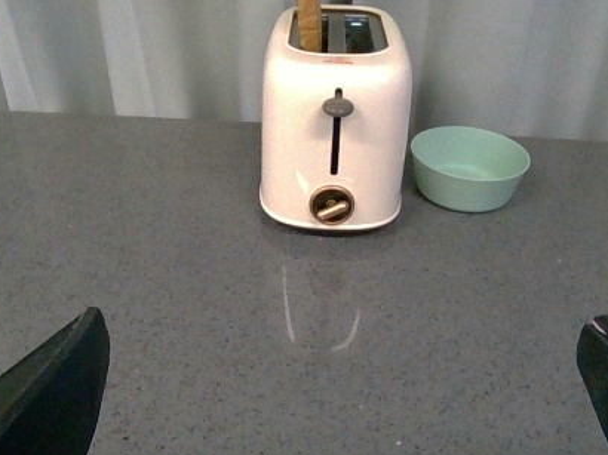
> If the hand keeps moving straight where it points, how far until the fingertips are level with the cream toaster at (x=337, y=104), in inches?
14.1 in.
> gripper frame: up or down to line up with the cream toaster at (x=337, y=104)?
Down.
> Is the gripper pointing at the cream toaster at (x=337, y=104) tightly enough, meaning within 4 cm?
No.
